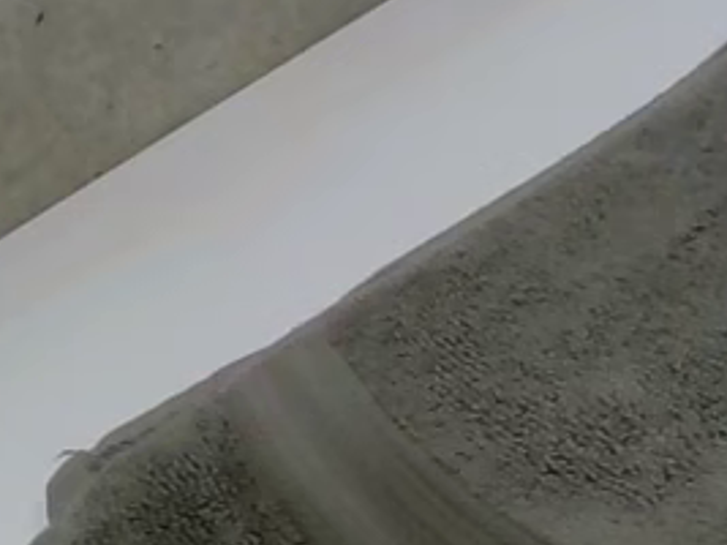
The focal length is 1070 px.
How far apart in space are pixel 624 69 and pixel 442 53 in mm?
135

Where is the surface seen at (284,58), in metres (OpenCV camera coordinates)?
(-0.051, -0.137, 0.688)

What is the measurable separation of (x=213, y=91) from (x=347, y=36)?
3.58 inches

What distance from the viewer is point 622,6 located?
52.6cm

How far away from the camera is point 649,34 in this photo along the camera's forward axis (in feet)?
1.599

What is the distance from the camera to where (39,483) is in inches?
15.46

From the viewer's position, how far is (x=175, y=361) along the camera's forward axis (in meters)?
0.424

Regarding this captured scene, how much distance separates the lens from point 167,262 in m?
0.508

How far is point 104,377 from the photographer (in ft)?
1.445

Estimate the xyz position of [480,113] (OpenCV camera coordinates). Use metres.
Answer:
(0.053, -0.073, 0.495)

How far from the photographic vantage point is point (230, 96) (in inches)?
26.80

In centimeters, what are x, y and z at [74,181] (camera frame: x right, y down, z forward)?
(-18.0, -5.7, 65.7)

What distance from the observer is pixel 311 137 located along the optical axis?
0.560 meters

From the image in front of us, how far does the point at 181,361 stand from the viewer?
1.388 feet
